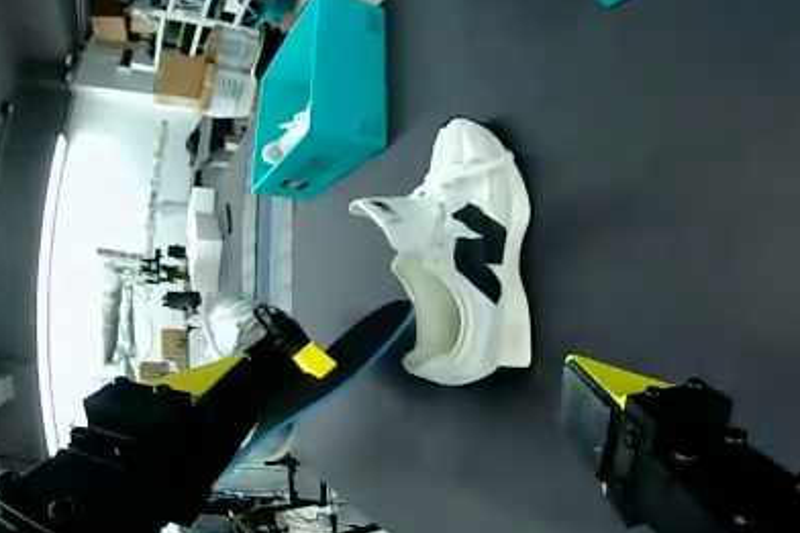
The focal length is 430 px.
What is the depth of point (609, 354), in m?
0.335
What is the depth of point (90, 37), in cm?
394.6
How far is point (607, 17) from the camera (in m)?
0.366
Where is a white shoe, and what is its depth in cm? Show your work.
Pixel: (456, 233)
Edge pixels: (429, 174), (497, 368)
Size in pixels = √((497 − 429)² + (368 − 174)²) = 206 px
Real size ≈ 20.9 cm
Distance from the camera = focal length × real size ÷ size in pixels = 430 × 20.9 ÷ 206 = 43.6 cm
